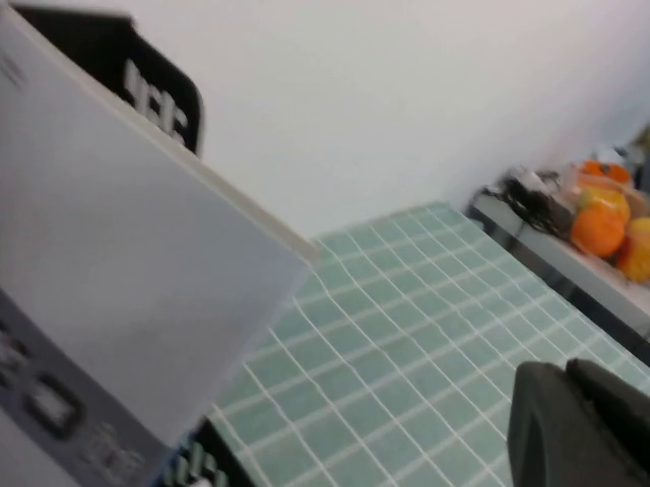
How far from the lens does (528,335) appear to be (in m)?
0.802

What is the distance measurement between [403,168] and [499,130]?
198 mm

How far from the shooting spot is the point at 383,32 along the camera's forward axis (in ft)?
1.869

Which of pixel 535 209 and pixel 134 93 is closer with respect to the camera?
pixel 134 93

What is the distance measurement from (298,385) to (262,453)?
0.088m

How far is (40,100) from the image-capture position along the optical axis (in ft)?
0.943

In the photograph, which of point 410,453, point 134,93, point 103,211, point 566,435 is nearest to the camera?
point 566,435

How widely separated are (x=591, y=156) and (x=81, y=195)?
114.3 centimetres

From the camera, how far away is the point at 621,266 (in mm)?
948

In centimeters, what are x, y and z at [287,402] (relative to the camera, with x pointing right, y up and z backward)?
(-3.5, -13.7, -55.3)

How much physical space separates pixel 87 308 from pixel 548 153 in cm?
95.7

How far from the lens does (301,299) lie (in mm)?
680

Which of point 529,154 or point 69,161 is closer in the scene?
point 69,161

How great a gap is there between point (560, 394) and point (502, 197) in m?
0.956

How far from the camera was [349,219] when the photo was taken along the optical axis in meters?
0.776

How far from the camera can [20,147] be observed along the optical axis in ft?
0.963

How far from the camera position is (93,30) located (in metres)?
0.361

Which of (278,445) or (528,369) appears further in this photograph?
(278,445)

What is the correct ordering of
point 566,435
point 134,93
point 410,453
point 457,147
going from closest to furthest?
point 566,435 < point 134,93 < point 410,453 < point 457,147

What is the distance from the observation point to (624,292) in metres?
0.913

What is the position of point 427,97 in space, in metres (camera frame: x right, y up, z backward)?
(0.113, 0.172, -0.701)

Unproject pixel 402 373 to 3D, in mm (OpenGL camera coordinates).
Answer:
(79, -130, -646)

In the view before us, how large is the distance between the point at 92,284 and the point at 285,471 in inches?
10.86
